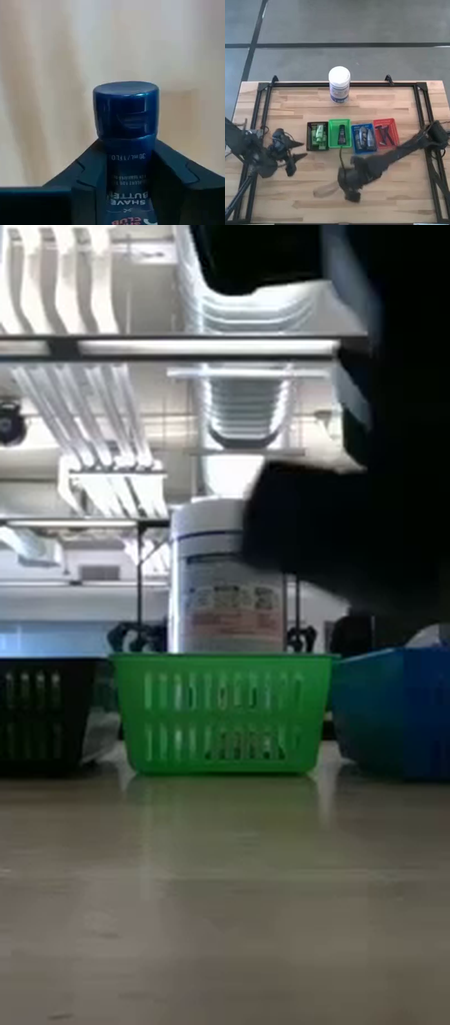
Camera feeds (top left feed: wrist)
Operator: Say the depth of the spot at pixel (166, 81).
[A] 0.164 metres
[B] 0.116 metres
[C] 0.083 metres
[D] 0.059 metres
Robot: [A]
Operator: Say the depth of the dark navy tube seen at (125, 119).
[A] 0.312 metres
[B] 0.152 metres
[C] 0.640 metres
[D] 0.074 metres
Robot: [D]
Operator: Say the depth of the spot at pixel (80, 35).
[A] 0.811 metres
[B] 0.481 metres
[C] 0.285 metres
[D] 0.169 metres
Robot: [D]
